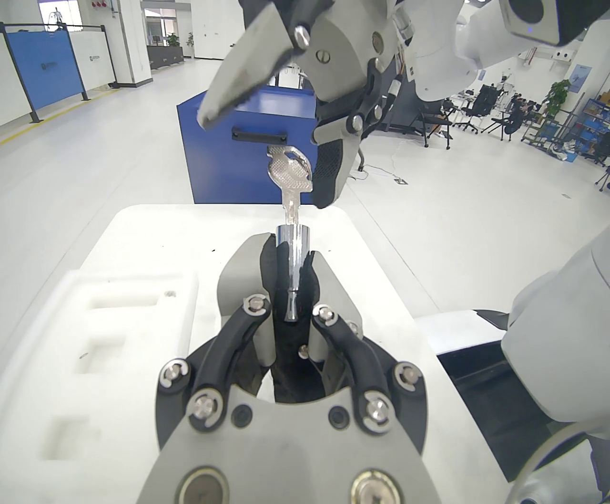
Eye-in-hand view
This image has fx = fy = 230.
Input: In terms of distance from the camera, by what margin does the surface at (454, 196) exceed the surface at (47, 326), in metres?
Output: 2.07
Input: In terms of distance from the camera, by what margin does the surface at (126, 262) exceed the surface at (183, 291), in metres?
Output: 0.08
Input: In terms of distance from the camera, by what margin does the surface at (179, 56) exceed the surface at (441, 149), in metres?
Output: 2.04
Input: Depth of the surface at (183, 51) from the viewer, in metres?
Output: 5.56
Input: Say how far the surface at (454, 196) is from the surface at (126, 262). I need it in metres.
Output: 2.88
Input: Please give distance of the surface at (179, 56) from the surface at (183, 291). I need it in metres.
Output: 8.03
